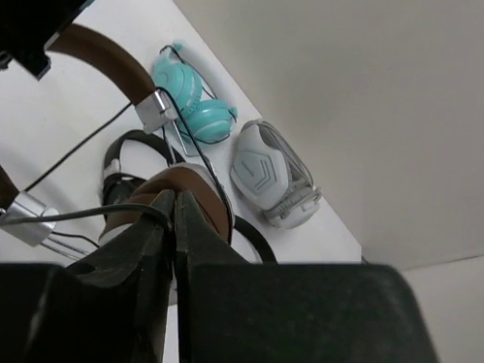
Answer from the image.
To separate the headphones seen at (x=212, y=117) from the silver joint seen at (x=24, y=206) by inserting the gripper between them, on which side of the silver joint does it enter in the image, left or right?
right
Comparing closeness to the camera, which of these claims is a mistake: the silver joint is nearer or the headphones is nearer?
the headphones is nearer
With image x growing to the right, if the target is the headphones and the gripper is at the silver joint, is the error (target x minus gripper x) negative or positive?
positive
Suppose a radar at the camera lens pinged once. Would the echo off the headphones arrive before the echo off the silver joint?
no
